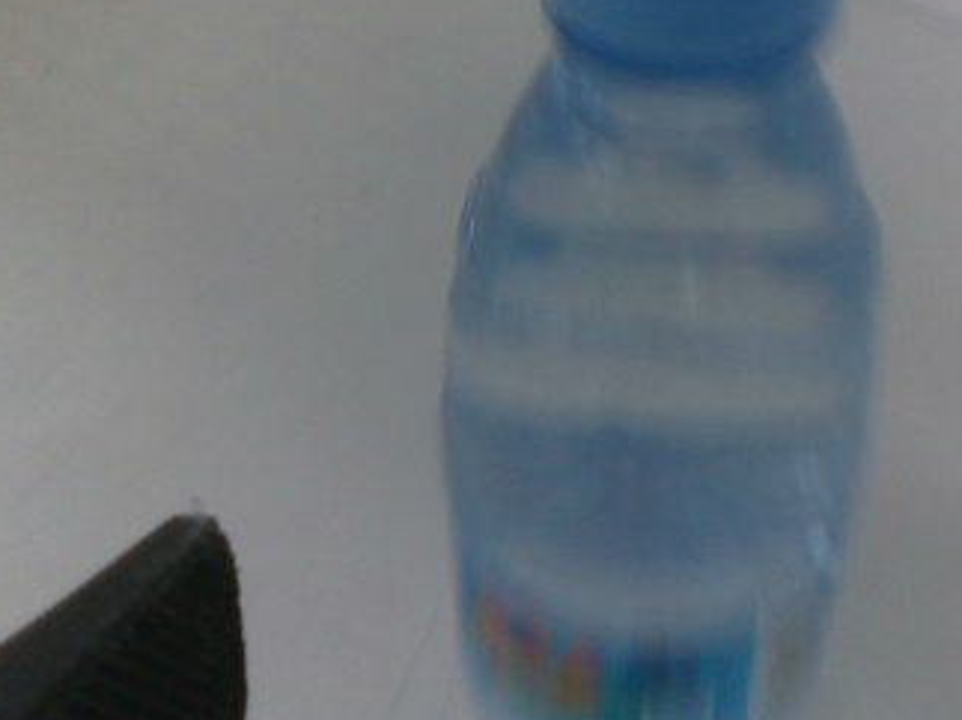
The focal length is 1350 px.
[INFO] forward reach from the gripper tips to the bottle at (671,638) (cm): 7.5
